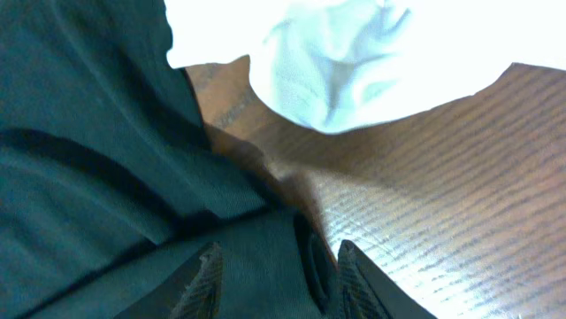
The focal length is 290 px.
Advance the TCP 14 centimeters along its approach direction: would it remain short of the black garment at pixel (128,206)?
No.
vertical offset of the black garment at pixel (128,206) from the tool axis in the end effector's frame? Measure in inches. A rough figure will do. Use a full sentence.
The up/down offset of the black garment at pixel (128,206) from the tool axis, in the gripper's frame, is 1 inch down.
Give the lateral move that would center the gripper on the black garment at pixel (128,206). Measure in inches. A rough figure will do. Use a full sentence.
I need to move sideways to line up with the black garment at pixel (128,206), and the move is 4 inches to the left.
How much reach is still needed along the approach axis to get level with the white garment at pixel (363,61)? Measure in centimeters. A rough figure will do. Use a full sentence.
The approach-axis offset between the TCP and the white garment at pixel (363,61) is 6 centimeters.
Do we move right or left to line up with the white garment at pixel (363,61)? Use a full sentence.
To bring the tool in line with the white garment at pixel (363,61), nudge it right.
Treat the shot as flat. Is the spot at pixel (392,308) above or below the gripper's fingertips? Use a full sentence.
The spot at pixel (392,308) appears below the gripper's fingertips in the shot.
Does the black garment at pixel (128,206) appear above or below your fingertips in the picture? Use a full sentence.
The black garment at pixel (128,206) appears above the fingertips in the picture.
